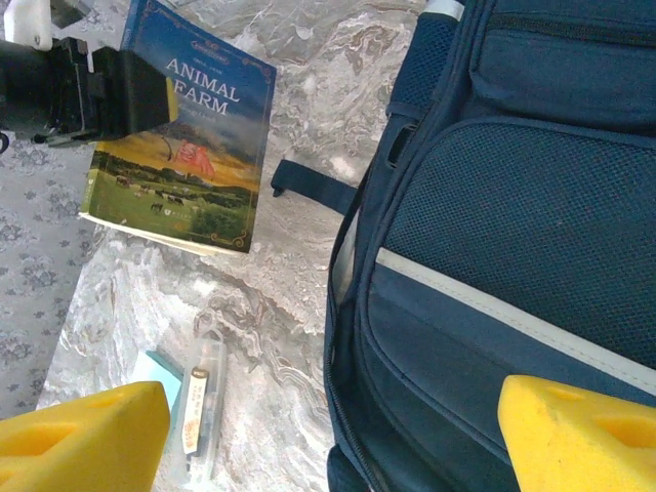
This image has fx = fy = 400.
[request] camera to the point at (228, 218) distance pls
Report lengths in inches. No need to be exact.
[reply] 14 inches
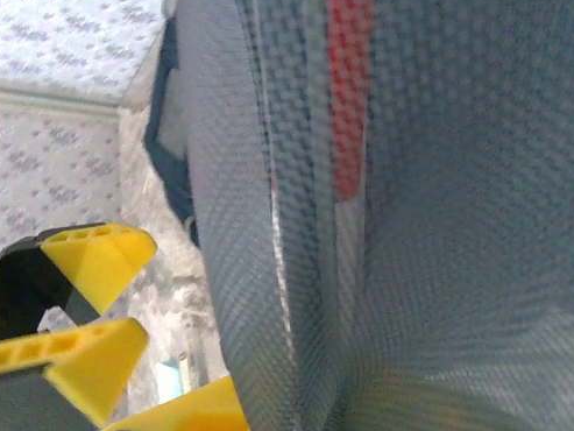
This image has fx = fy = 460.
[request] camera to the point at (22, 154) distance pls
Report lengths in inches. No need to be exact.
[reply] 34 inches
